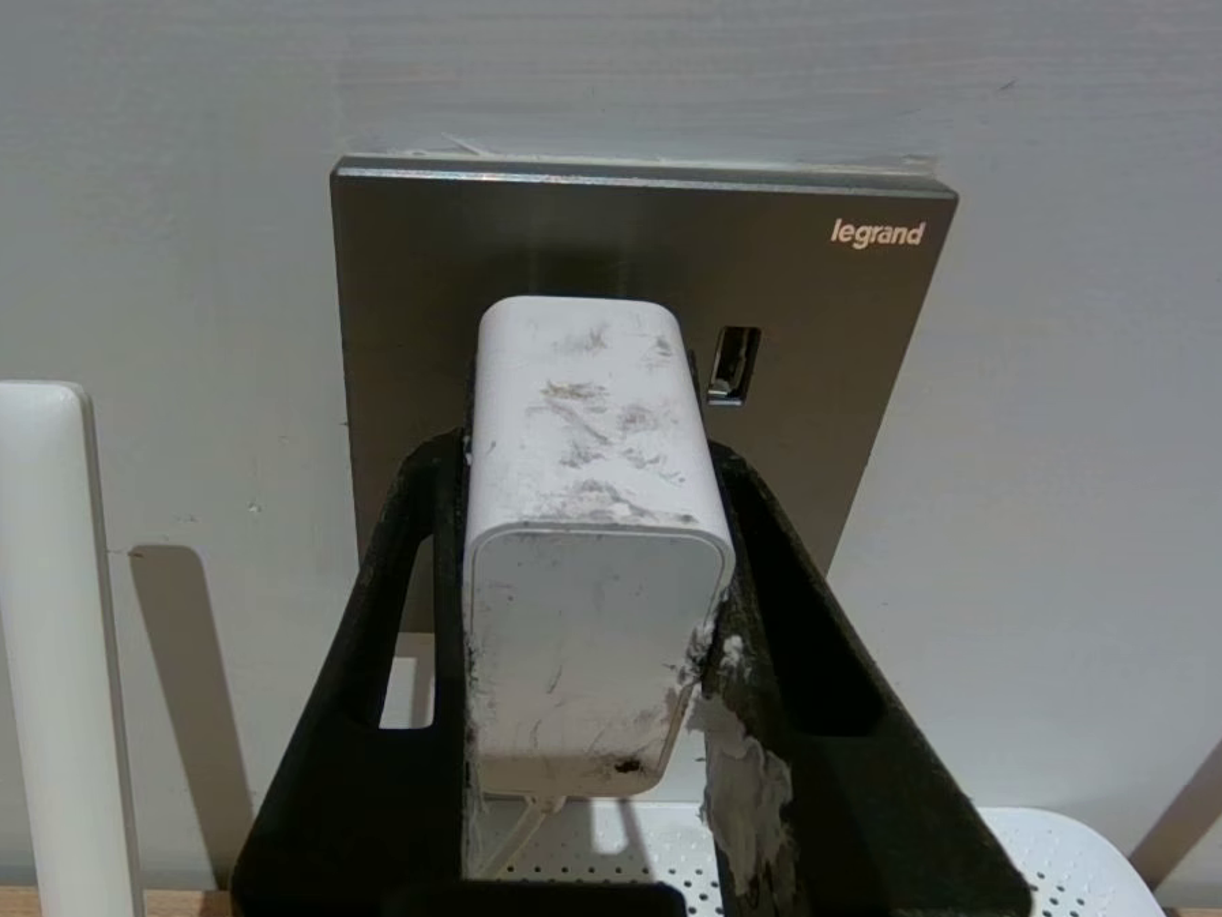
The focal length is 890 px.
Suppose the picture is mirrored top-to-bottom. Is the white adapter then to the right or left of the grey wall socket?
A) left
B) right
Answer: A) left
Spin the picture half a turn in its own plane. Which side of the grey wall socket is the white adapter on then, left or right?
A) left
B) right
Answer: B) right
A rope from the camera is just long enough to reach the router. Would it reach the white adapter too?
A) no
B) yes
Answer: B) yes
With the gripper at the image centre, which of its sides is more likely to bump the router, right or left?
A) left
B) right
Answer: B) right
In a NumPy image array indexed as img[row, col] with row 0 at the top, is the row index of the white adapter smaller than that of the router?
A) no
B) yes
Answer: B) yes
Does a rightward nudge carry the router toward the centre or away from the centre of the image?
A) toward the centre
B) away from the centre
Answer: B) away from the centre
